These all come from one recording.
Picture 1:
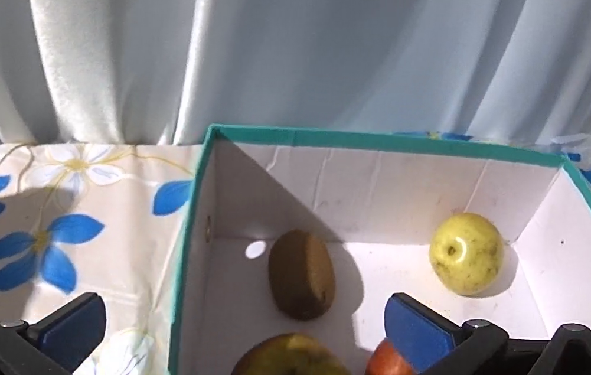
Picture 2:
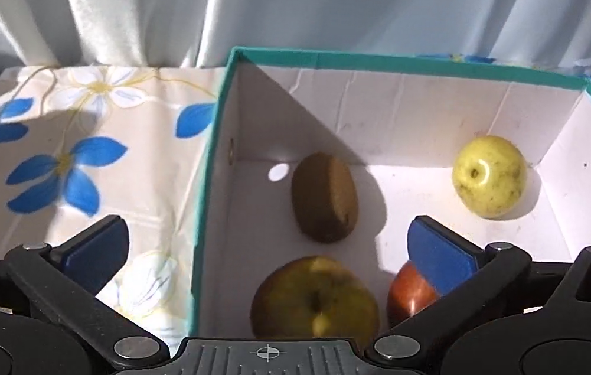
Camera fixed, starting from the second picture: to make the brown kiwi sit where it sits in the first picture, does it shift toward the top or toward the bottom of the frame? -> Toward the bottom.
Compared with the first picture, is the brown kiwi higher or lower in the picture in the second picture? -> Higher.
